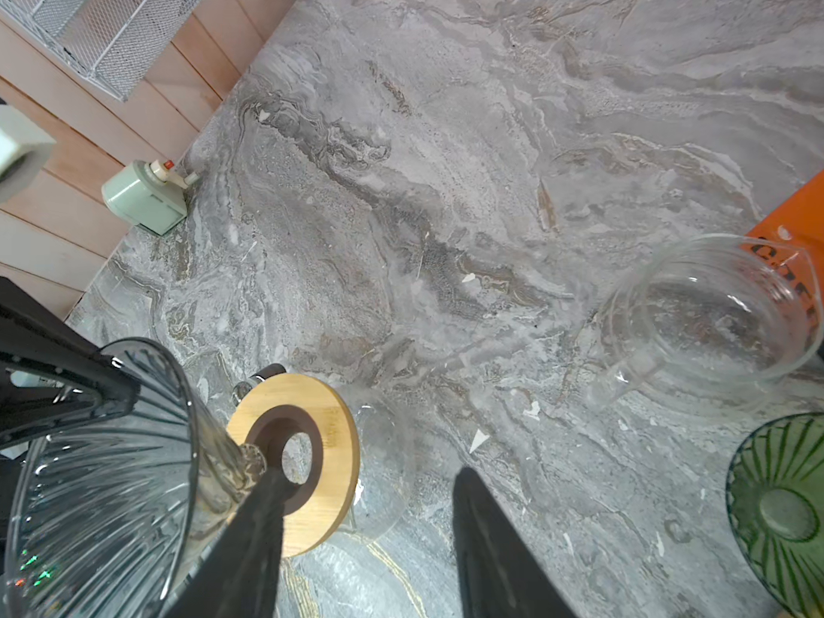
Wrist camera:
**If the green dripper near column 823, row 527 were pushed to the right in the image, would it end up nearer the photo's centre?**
no

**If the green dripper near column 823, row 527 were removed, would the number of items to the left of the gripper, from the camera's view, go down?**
no

